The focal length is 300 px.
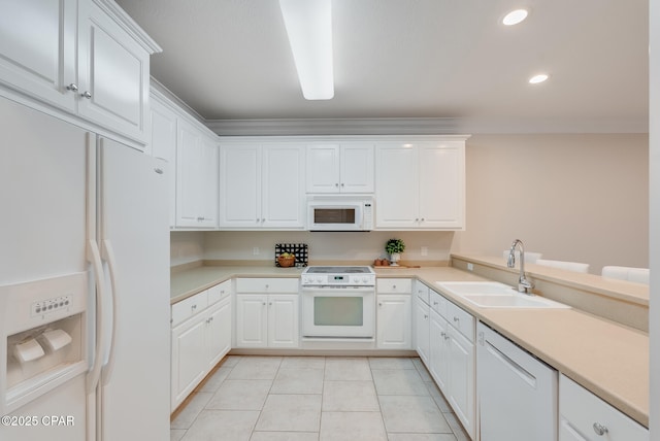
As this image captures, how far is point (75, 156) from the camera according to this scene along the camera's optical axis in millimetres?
1021

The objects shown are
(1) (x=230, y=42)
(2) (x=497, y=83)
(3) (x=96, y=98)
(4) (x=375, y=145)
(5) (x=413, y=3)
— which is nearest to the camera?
(3) (x=96, y=98)

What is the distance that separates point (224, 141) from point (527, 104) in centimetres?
331

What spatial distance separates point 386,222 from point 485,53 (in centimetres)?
178

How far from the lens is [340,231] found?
348cm

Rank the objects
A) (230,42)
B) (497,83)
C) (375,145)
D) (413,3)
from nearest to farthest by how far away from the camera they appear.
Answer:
1. (413,3)
2. (230,42)
3. (497,83)
4. (375,145)

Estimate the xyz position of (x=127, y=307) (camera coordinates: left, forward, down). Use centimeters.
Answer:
(85, 125, 36)

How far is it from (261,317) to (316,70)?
7.76 ft

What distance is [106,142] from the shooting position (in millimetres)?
1137

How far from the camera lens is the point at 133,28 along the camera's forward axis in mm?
1504

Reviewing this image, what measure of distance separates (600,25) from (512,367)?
220cm

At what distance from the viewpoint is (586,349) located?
115 centimetres

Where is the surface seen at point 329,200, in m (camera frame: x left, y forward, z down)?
(0.01, 3.34, -0.23)

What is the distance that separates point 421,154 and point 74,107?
2.98 m

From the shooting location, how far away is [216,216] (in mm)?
3332

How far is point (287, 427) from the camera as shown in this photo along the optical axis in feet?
6.61

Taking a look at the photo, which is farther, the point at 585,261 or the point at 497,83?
the point at 585,261

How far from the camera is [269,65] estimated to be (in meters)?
2.38

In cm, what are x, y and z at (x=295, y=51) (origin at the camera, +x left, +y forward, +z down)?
(22, 191, -108)

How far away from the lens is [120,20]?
1.42 metres

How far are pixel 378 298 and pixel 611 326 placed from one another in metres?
1.87

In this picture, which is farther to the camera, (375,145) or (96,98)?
(375,145)
